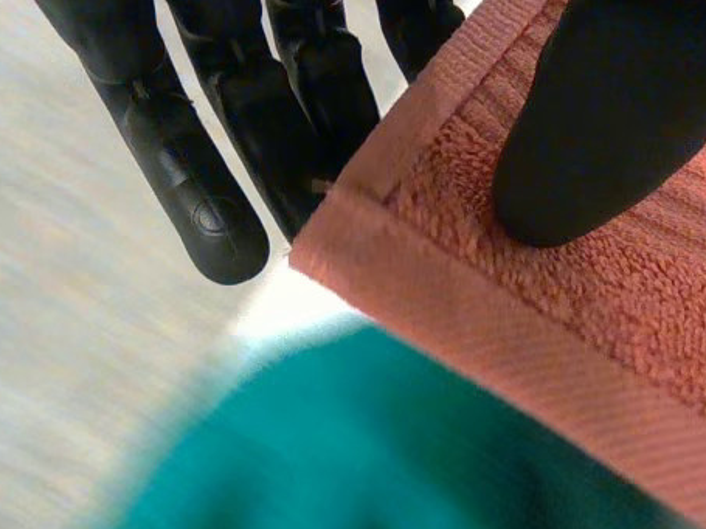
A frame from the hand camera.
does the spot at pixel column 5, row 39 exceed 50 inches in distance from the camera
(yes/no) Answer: No
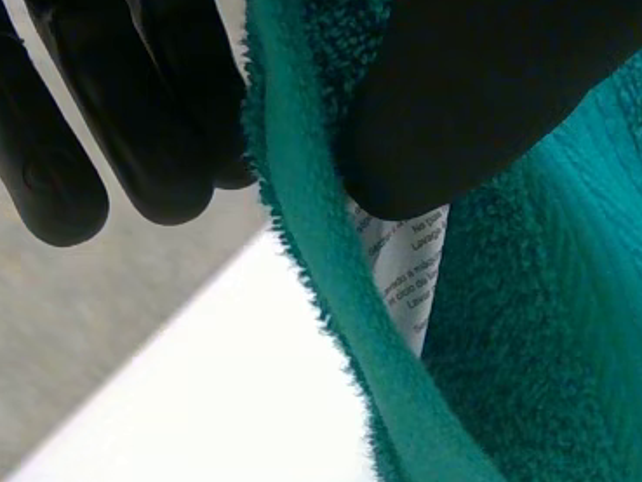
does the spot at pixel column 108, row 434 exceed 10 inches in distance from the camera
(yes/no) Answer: Yes
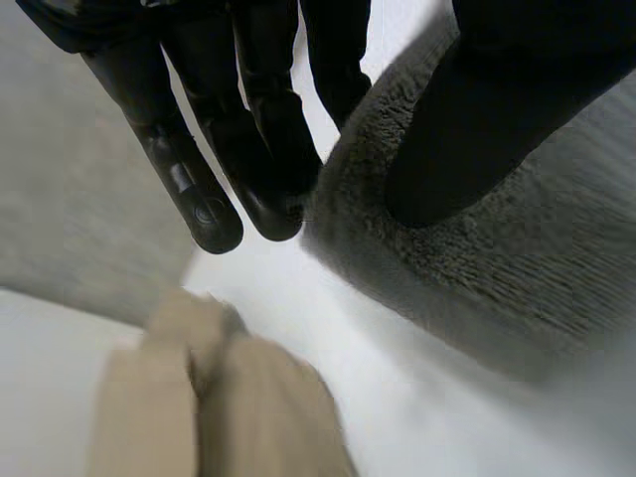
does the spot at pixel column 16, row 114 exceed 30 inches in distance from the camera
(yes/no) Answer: No
